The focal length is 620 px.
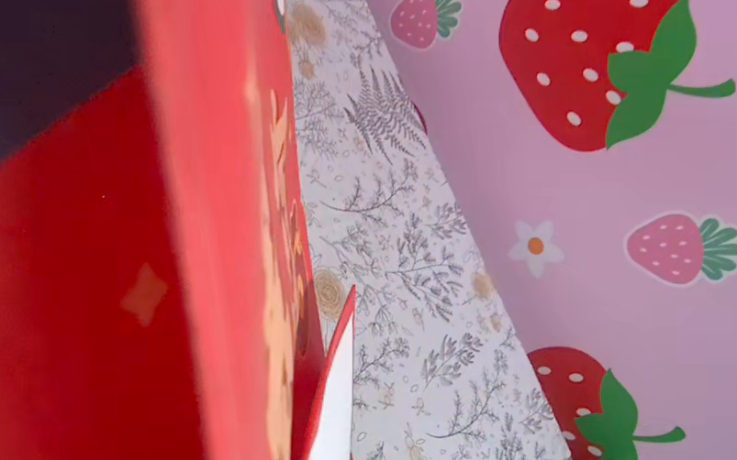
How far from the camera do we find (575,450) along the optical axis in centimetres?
70.0

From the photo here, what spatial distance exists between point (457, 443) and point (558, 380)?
0.229m

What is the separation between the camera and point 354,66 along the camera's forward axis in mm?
619

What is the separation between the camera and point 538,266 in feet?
2.291

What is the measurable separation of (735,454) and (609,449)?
11.4 cm

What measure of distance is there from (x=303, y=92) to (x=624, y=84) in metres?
0.306

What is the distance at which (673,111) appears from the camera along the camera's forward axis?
1.949 ft

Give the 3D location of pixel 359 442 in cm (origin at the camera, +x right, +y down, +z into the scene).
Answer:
(-0.9, 14.5, 44.2)

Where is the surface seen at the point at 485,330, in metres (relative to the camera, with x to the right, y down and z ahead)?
(0.109, 0.093, 0.610)

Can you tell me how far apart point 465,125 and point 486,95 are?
39 millimetres

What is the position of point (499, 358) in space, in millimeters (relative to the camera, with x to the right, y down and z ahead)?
(123, 119, 608)

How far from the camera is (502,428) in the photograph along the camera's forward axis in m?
0.572

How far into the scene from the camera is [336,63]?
0.598 m

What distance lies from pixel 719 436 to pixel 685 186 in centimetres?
22.4

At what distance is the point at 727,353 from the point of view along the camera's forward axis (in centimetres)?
59.7

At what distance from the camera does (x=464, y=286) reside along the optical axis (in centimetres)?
61.3

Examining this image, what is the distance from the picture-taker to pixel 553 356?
70.3cm

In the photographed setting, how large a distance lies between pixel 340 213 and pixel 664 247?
0.318m
